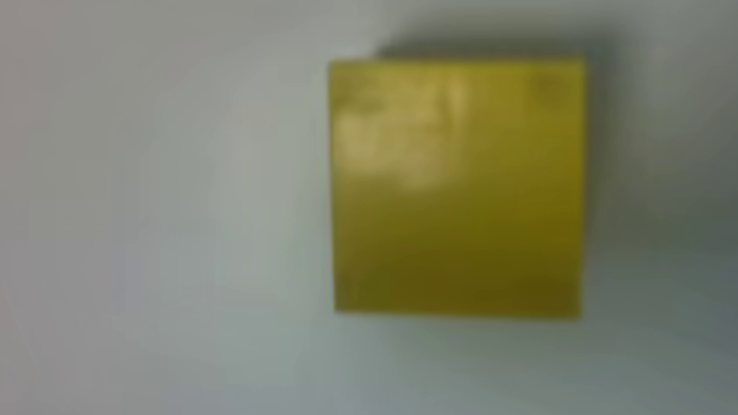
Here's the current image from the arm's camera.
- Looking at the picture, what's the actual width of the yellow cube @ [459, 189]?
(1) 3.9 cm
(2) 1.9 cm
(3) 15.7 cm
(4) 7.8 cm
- (1) 3.9 cm
